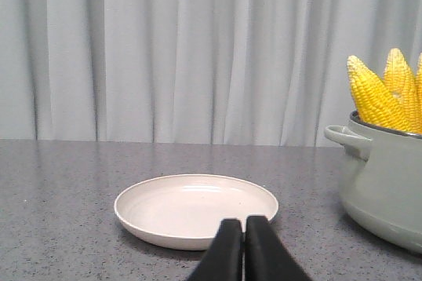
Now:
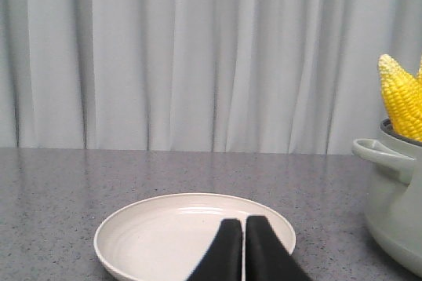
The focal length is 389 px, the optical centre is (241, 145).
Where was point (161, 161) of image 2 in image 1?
[165, 151]
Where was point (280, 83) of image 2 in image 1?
[272, 82]
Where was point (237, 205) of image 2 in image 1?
[232, 184]
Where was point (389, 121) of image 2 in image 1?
[357, 111]
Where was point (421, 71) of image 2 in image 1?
[386, 70]
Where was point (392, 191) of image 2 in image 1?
[356, 167]
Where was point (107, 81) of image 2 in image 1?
[116, 80]
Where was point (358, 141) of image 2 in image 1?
[330, 127]
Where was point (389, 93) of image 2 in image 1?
[355, 88]
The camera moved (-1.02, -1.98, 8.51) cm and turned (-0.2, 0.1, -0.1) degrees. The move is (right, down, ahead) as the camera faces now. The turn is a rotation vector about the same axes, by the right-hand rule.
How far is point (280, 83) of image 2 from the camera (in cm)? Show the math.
Same point in image 1: (272, 82)
Lens distortion: small
Without the rotation = (272, 82) rotated by (0.2, -0.1, 0.1) degrees = (271, 81)
Parallax in x = 271 - 280 = -9 px, too small to triangulate
Depth ≈ 79.2 cm
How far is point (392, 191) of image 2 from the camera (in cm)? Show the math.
Same point in image 1: (356, 167)
Lens distortion: small
Without the rotation = (356, 167) rotated by (0.2, -0.1, 0.1) degrees = (355, 166)
Parallax in x = 355 - 392 = -37 px
Pixels from centre = 355 - 241 = 114 px
Depth = (focal length · move right - pixels from centre · move ahead) / parallax = (389 · (-1.02) - 114 · 8.51) / (-37) = (-396.78 - 970.14) / (-37) = -1366.92 / (-37) = 36.9 cm
